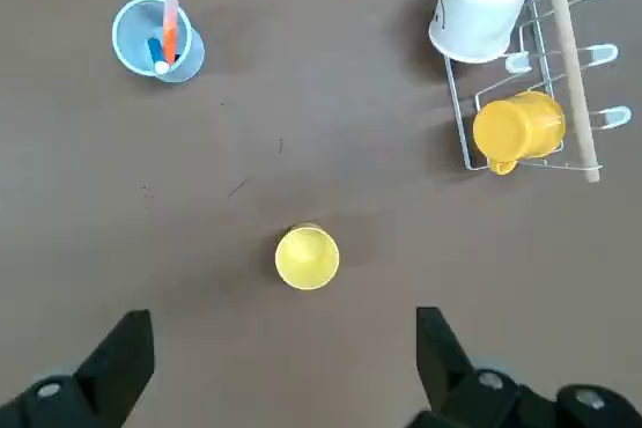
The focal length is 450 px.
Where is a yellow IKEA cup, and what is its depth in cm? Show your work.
Pixel: (517, 127)
Endpoints: (478, 147), (561, 108)
Size in pixels = √((561 − 478)² + (147 − 108)²) = 92 px
Real size ≈ 9.5 cm
Distance from the camera = focal length × real size / size in pixels = 450 × 9.5 / 92 = 46.5 cm
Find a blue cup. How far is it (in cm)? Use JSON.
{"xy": [138, 23], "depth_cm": 53.4}
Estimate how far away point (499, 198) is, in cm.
61.9
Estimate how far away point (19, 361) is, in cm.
61.8
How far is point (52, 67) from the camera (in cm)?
60.1
